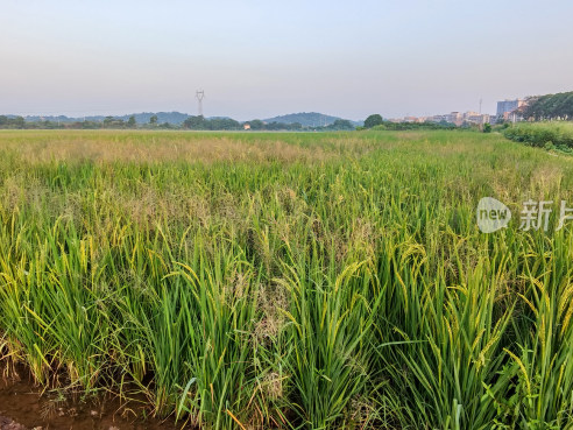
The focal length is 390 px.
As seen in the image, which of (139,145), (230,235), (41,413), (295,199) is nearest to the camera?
(41,413)

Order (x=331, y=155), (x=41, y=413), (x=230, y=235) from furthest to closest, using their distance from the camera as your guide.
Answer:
(x=331, y=155) → (x=230, y=235) → (x=41, y=413)

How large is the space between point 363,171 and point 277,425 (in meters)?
4.19

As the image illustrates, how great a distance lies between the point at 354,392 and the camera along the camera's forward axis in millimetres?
1566

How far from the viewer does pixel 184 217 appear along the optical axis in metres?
3.01

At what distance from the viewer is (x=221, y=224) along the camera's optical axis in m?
2.52

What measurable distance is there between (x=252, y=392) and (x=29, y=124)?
261 feet

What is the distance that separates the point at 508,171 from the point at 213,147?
280 inches

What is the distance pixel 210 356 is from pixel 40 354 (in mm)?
953

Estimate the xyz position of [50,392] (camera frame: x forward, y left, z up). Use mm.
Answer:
(1927, 1211, -906)

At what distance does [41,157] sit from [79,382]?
6246mm

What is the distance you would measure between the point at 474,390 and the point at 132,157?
674 centimetres

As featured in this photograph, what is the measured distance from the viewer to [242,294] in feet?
5.43

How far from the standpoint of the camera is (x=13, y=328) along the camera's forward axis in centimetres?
195

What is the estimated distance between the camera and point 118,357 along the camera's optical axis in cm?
200

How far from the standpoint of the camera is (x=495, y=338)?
1372 millimetres

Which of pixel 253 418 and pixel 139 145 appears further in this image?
pixel 139 145

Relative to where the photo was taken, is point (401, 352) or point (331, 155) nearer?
point (401, 352)

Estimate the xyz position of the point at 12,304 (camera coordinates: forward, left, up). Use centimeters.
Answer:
(184, 135, -44)

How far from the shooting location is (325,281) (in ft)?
6.38

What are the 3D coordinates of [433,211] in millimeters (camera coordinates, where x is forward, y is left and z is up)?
(3040, -1125, 27)

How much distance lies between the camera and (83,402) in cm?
185

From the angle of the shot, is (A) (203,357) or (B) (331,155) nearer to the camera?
(A) (203,357)
